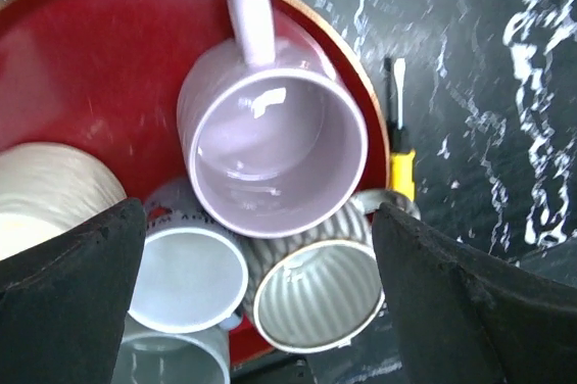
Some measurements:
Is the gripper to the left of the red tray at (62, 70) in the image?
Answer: no
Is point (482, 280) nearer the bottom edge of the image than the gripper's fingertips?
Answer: yes
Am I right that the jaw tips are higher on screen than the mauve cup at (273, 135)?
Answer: no
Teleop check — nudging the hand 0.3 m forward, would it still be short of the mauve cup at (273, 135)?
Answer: no
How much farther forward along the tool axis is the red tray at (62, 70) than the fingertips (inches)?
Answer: 5 in
